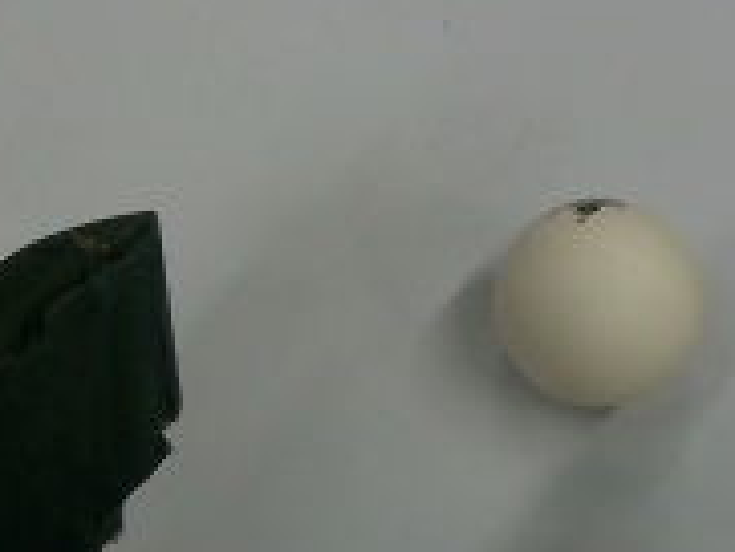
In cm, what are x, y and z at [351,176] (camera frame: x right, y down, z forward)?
(-0.3, -2.4, 21.2)

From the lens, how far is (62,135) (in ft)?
0.736

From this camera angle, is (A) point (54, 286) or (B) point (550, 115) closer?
(A) point (54, 286)

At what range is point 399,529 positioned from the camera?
0.564ft

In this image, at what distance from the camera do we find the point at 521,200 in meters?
0.205

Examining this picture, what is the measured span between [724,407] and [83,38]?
182 millimetres

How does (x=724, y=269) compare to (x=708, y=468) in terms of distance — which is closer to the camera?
(x=708, y=468)

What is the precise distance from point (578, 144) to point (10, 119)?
0.451 ft

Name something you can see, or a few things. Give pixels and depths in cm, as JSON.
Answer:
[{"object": "cream ball", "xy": [598, 302], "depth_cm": 15.1}]

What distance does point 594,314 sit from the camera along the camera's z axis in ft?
0.497

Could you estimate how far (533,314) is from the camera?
0.518 ft

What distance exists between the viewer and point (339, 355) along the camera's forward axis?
0.625 feet

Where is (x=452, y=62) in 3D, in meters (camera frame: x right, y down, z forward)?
(0.023, -0.055, 0.227)

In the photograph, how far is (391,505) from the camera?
17.4 centimetres

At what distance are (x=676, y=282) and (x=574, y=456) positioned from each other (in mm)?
43

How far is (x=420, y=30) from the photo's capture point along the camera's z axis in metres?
0.233

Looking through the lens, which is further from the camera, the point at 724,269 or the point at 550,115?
the point at 550,115

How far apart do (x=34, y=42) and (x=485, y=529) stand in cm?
16.7
